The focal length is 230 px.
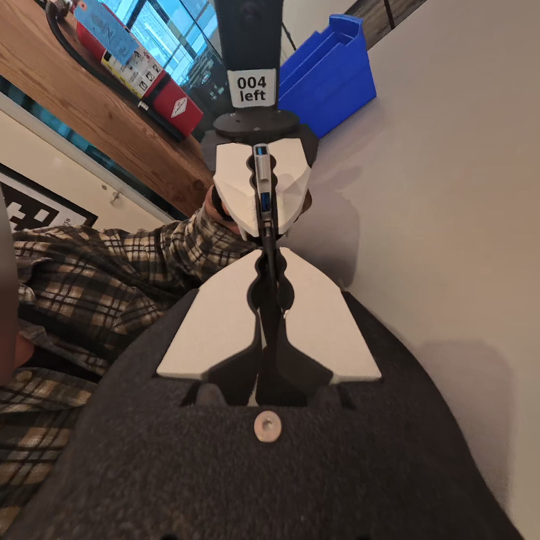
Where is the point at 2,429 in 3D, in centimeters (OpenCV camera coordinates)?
(-27.2, 16.2, 23.0)

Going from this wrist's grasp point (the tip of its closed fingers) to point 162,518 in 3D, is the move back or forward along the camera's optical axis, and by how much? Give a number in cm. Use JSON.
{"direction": "back", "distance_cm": 10.6}

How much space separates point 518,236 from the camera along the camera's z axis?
6.53 inches

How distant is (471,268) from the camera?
0.175m

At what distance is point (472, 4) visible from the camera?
1.130 feet

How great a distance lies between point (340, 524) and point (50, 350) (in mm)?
372

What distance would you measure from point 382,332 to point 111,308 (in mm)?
390

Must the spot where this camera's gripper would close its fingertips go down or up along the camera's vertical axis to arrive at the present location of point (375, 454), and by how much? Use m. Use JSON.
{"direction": "down", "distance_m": 0.046}

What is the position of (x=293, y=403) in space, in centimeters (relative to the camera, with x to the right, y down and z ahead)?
(2.2, 12.3, 20.8)

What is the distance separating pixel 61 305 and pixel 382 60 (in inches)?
27.15

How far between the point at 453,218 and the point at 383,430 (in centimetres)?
22.2

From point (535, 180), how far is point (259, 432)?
26.7 cm

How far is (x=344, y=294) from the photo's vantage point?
94 mm

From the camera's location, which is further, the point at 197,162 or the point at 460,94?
the point at 197,162

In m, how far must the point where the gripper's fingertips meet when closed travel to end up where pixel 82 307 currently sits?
0.327

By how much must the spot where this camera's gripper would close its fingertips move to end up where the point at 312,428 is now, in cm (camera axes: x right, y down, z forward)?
(0.9, 4.4, -9.5)

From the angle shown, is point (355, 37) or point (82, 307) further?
point (355, 37)

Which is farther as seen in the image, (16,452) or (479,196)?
(16,452)

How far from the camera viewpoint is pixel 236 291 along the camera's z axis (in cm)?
9.4

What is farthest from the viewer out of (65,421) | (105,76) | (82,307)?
(105,76)

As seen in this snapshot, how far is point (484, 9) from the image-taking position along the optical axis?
0.321 meters

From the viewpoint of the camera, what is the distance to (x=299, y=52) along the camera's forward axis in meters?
0.477

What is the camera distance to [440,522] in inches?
1.48

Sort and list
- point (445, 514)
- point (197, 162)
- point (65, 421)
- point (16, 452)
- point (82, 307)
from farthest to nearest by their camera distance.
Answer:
point (197, 162), point (82, 307), point (65, 421), point (16, 452), point (445, 514)

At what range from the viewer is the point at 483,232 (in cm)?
18.1

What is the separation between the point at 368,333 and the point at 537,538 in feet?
0.456

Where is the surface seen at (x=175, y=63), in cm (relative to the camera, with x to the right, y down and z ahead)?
(-150.6, -330.2, 362.6)
